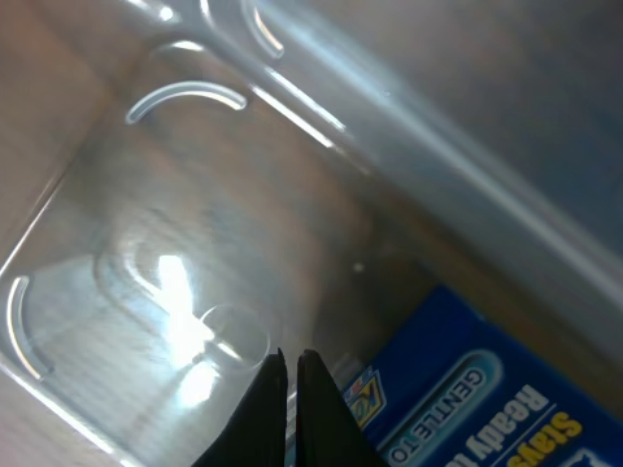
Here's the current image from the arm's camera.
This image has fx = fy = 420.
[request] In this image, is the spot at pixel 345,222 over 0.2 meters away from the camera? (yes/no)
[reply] No.
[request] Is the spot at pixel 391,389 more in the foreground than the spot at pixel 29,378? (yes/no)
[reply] Yes.
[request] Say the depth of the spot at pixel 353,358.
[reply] Approximately 0.115 meters.
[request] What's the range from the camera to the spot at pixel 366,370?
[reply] Approximately 0.112 meters.
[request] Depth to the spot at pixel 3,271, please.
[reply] Approximately 0.115 meters.
